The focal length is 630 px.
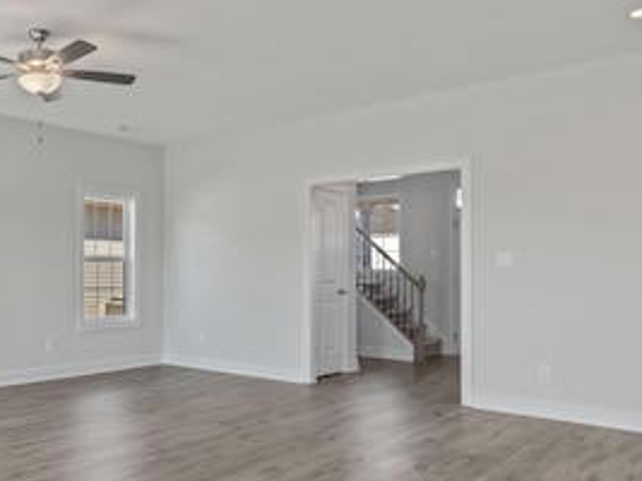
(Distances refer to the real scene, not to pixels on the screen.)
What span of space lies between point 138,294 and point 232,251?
1352 mm

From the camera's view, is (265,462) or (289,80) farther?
(289,80)

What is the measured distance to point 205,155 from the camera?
7929mm

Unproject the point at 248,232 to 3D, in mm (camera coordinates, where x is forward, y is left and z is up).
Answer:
(7583, 925, 92)

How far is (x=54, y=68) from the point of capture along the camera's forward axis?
3838mm

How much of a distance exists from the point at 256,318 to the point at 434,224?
3.99 metres

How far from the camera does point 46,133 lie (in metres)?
6.72

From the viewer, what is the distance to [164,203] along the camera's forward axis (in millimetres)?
8245

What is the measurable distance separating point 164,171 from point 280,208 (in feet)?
6.17

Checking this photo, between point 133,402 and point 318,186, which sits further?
point 318,186

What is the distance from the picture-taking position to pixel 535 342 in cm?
597

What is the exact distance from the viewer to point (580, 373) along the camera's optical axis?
5803mm

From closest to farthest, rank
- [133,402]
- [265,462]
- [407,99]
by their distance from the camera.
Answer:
[265,462] < [133,402] < [407,99]

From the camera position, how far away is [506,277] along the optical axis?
20.1ft

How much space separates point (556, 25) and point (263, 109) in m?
2.79

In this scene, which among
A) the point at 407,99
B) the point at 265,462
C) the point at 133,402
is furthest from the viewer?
the point at 407,99

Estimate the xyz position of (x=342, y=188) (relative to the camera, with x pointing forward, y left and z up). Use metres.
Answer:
(8.02, -0.15, 0.61)

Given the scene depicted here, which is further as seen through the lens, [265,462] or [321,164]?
[321,164]

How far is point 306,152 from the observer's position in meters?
7.25

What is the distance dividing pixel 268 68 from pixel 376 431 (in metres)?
3.02

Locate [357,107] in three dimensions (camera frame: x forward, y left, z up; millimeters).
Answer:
(6810, -268, 1345)

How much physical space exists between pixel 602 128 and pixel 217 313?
170 inches

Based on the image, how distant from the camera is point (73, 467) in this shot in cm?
366
